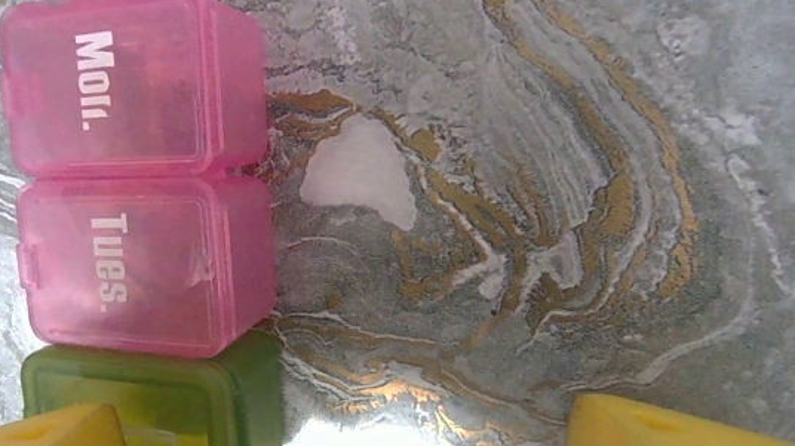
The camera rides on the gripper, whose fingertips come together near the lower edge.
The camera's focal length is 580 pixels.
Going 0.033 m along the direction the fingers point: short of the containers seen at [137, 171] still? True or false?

false

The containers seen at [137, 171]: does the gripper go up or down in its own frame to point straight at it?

up

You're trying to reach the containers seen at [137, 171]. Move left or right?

left

